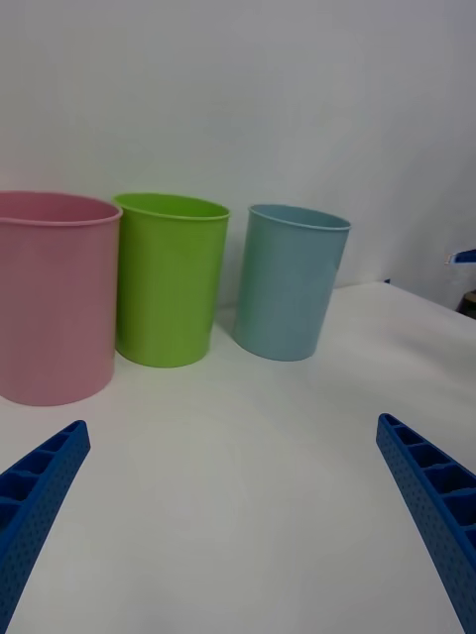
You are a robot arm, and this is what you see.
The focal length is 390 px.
length estimate for the light blue bin at column 289, row 281 (millimetres) = 254
farthest of the lime green bin at column 169, row 277 and the pink bin at column 50, row 297 = lime green bin
width (the light blue bin at column 289, row 281) (millimetres) = 139
